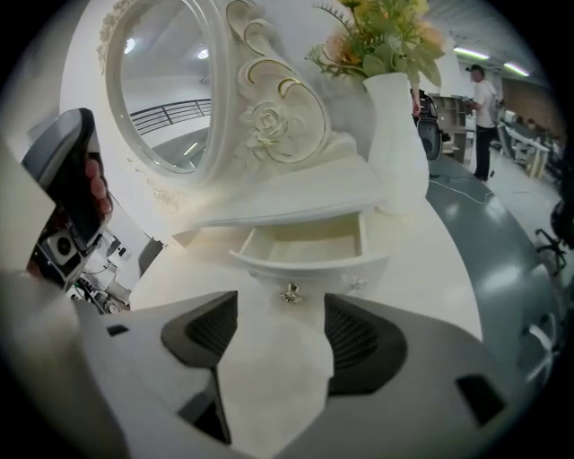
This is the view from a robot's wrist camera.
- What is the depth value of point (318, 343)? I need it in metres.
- around 0.133 metres
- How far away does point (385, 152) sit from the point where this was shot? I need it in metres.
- around 0.163 metres
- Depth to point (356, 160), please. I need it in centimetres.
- around 18.9 centimetres
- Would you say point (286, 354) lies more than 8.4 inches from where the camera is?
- nope
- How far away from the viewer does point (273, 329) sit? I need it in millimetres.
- around 165 millimetres
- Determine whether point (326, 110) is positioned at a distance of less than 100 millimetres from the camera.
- nope
